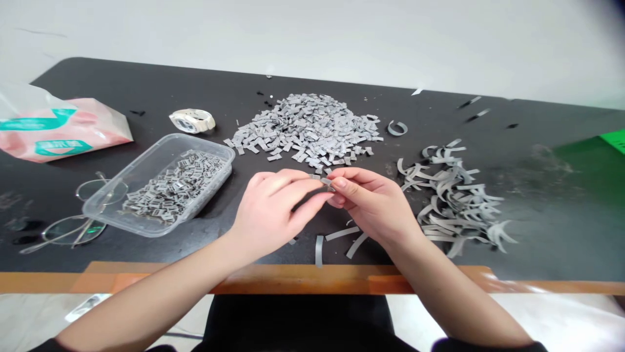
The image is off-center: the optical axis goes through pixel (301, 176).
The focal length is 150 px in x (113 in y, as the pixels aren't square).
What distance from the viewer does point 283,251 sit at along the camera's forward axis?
230 mm

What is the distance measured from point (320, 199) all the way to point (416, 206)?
0.234 m

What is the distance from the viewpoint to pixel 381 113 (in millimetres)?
376

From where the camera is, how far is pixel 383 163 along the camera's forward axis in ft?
1.036

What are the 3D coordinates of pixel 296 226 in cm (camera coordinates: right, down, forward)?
(-0.5, 6.3, 14.6)

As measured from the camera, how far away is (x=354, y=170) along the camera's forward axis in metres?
0.174

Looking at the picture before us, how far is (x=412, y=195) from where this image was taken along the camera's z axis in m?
0.290

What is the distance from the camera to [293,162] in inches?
11.63

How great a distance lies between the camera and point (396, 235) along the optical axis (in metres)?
0.149

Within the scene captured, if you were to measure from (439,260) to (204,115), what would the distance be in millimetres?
453

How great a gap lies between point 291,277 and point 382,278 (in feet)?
0.447

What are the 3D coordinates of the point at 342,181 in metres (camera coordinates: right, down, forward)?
(0.040, 0.007, 0.153)

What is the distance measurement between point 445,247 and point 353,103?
43.0cm

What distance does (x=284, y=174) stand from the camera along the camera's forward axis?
0.150 metres

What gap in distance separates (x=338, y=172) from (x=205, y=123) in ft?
0.916

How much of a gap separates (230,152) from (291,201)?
15.2cm

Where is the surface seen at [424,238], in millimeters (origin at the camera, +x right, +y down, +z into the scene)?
(124, 85, 155)

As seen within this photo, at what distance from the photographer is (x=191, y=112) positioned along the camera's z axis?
1.014 ft
